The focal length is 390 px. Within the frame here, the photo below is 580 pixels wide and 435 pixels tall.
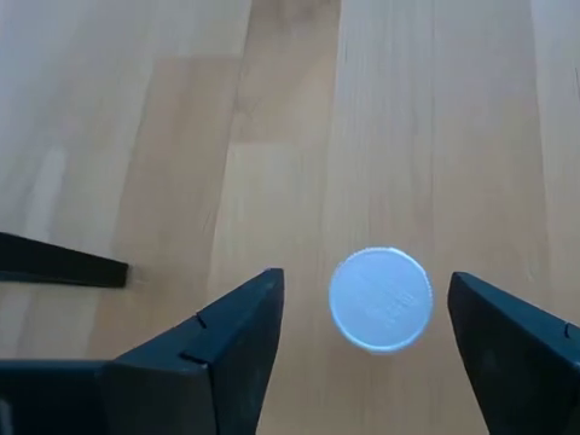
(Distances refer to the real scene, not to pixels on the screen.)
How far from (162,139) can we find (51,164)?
0.058 m

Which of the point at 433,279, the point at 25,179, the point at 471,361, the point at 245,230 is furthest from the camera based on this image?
the point at 25,179

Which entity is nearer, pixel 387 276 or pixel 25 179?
pixel 387 276

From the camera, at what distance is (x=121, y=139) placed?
0.667 feet

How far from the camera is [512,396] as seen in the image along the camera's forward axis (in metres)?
0.069

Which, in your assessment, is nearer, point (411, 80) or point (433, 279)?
point (433, 279)

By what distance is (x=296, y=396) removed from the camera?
0.501ft

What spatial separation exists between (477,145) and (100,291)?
0.589ft

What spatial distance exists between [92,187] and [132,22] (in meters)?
0.097

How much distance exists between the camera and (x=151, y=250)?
0.183 metres

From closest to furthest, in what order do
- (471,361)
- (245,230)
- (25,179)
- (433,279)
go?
(471,361) < (433,279) < (245,230) < (25,179)

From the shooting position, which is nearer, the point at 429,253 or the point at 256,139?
the point at 429,253

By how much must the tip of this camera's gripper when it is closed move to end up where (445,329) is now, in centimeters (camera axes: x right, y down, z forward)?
(3.9, 2.4, 4.0)

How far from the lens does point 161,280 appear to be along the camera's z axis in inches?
7.00

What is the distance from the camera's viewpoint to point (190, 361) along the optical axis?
0.062 metres

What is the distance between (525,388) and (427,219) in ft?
0.336

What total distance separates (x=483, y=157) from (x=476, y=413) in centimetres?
10.4

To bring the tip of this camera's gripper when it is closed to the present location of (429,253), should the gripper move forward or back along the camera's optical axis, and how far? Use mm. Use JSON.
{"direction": "forward", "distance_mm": 50}

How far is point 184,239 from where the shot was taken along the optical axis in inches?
7.13

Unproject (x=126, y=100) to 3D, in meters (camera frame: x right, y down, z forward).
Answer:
(-0.083, -0.060, 0.210)

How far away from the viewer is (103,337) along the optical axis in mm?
176

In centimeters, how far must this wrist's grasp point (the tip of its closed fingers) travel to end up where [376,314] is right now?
1.3

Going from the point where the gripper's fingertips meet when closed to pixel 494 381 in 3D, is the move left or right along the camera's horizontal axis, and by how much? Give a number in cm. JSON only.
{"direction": "right", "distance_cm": 2.0}

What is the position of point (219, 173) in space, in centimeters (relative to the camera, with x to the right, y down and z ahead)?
(-3.2, -2.1, 18.7)

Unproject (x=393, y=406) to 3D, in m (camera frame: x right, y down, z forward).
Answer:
(0.039, 0.072, 0.144)

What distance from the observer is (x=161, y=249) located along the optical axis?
18.2cm
